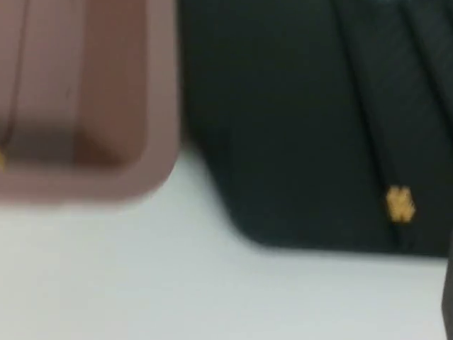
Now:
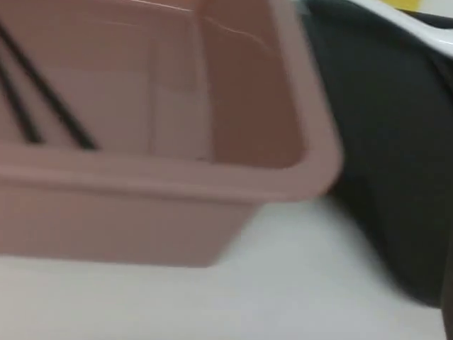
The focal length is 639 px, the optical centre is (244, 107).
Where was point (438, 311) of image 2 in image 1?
[269, 252]
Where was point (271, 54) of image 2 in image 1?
[138, 12]
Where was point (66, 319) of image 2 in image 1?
out of view
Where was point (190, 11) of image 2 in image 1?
out of view
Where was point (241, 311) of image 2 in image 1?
[86, 255]
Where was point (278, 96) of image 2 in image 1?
[136, 66]
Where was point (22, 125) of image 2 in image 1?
out of view
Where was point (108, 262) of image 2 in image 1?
out of view
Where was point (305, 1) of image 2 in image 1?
out of view
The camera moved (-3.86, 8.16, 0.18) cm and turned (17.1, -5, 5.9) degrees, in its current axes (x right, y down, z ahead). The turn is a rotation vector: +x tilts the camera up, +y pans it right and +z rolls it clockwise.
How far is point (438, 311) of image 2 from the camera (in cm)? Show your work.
Same point in image 1: (269, 252)
Lens distortion: small
With the camera's turn undone = (269, 252) rotated by (-17.1, 5, -5.9) degrees = (360, 469)
Parallax in y = 469 − 311 = 158 px
Pixels from centre = 469 − 107 = 362 px
Depth = (focal length × move down − pixels from centre × move ahead) / parallax = (639 × 8.16 − 362 × 0.18) / 158 = (5214.24 − 65.16) / 158 = 5149.08 / 158 = 32.6 cm
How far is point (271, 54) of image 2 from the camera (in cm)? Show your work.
Same point in image 1: (138, 12)
Lens distortion: small
With the camera's turn undone = (138, 12) rotated by (-17.1, 5, -5.9) degrees = (195, 212)
Parallax in y = 212 − 54 = 158 px
Pixels from centre = 212 − 107 = 105 px
Depth = (focal length × move down − pixels from centre × move ahead) / parallax = (639 × 8.16 − 105 × 0.18) / 158 = (5214.24 − 18.9) / 158 = 5195.34 / 158 = 32.9 cm
